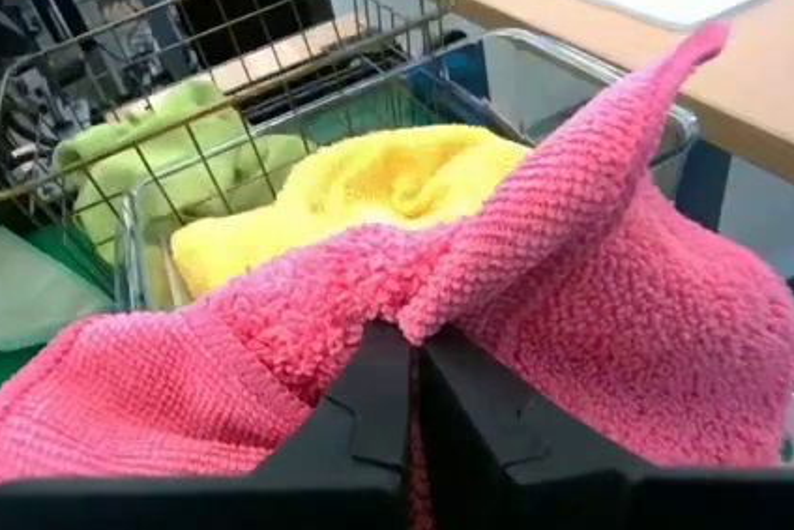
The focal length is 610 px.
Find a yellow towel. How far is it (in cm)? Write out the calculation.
Position in the image: (411, 178)
Opposite edges: (172, 248), (519, 144)
Size in the image = √((519 − 172)² + (248 − 144)²) = 362 px
True size ≈ 17.1 cm
Distance from the camera = focal length × true size / size in the image = 610 × 17.1 / 362 = 28.8 cm
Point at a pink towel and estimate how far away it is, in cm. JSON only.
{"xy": [628, 308], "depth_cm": 10.3}
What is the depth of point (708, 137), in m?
0.39
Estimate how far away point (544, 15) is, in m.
0.53
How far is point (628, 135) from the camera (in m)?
0.09
